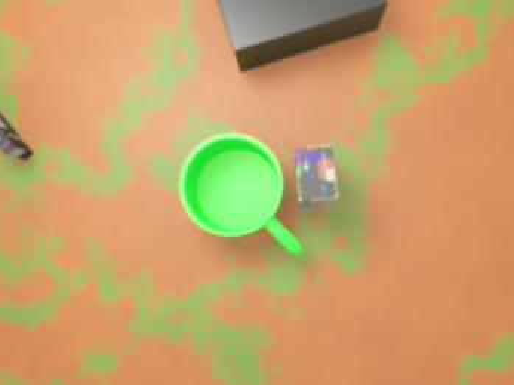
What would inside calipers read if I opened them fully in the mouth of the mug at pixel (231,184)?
0.07 m.
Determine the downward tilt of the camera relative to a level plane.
85°.
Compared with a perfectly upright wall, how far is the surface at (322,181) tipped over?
90°.
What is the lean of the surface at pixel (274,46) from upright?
1°.
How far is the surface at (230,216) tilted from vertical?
90°.
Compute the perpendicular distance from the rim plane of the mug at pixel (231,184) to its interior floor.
0.06 m.
